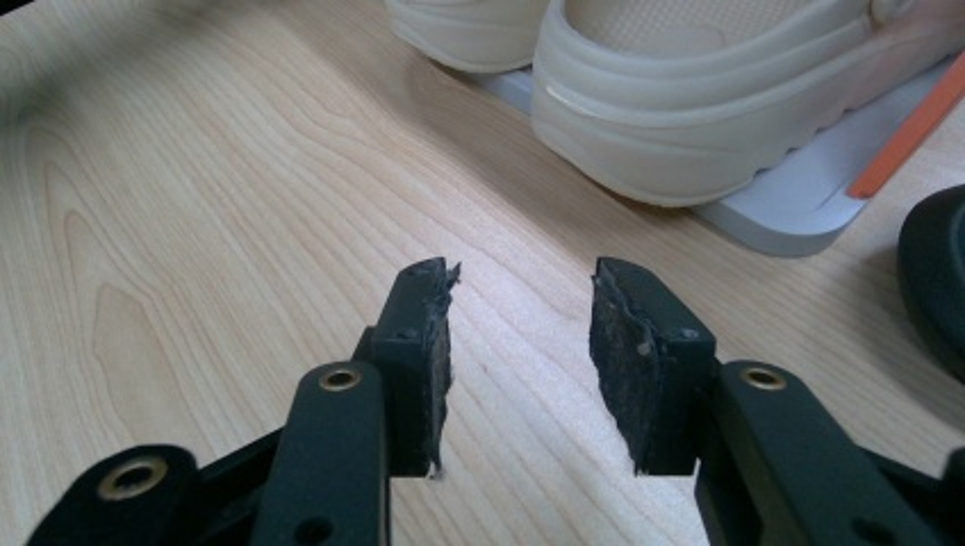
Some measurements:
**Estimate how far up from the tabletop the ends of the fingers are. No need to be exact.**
around 6 cm

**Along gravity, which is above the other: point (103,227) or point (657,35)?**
point (657,35)

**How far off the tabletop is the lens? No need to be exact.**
around 15 cm

